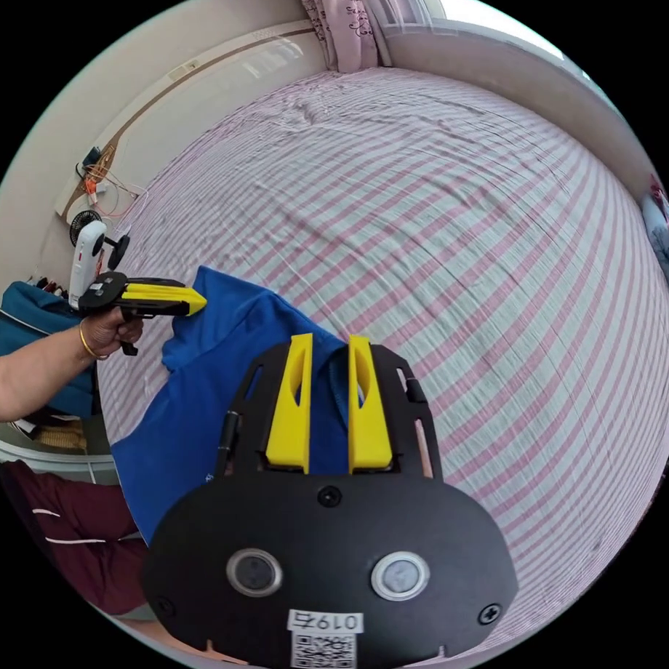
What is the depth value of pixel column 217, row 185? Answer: roughly 44.7 cm
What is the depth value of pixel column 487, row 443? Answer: roughly 15.9 cm
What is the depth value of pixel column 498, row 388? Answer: roughly 17.0 cm
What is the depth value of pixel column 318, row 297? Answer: roughly 25.7 cm
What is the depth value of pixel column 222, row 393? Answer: roughly 25.1 cm
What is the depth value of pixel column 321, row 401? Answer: roughly 21.3 cm
